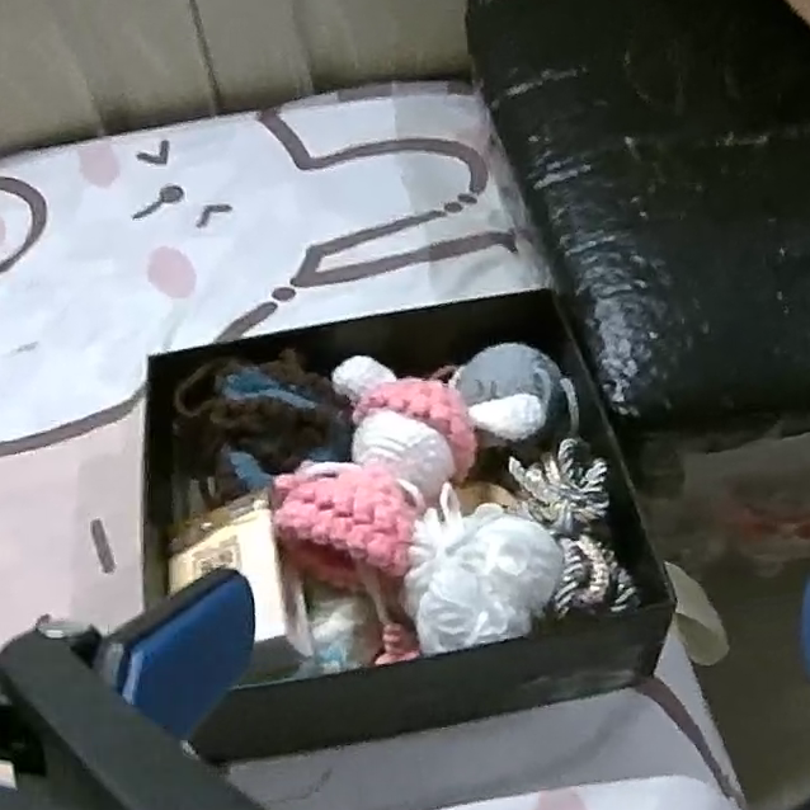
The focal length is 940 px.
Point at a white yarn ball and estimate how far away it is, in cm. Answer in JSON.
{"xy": [486, 568], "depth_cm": 32.8}
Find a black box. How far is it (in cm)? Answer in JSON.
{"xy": [564, 660], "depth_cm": 32.8}
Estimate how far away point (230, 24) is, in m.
0.57
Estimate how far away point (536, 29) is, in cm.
52.4
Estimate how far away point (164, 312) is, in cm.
51.1
